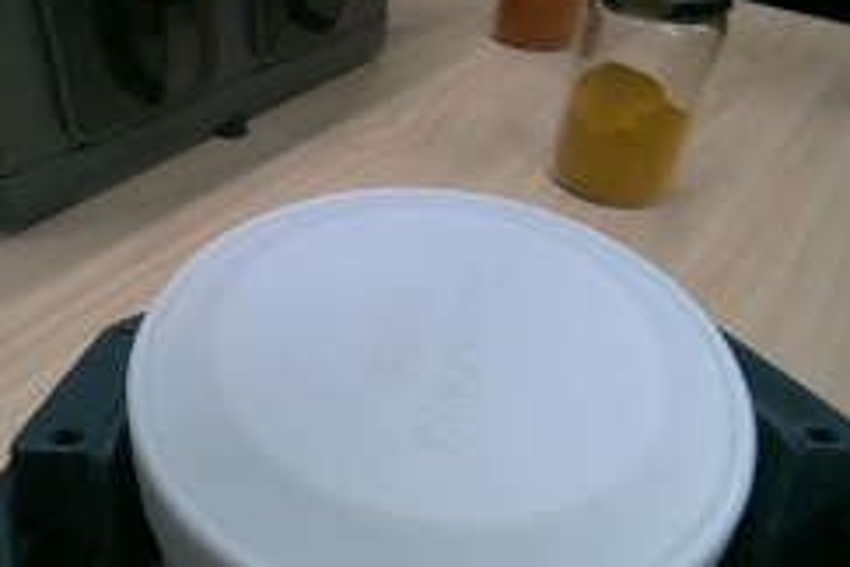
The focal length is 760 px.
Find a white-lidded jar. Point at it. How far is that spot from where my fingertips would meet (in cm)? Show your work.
Where the fingertips would meet: at (386, 366), depth ≈ 11.4 cm
White-lidded jar: at (442, 421), depth ≈ 7.1 cm
Forward = object depth - fingertip depth = 7.1 - 11.4 = -4.3 cm
Right of the fingertips ≈ 0.2 cm
Down from the fingertips ≈ 0.2 cm
Straight-line distance = √(forward² + right² + down²) = √((-4.3)² + 0.2² + 0.2²) = 4.3 cm
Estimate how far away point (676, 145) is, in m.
0.346
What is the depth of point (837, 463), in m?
0.071
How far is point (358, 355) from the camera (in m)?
0.077
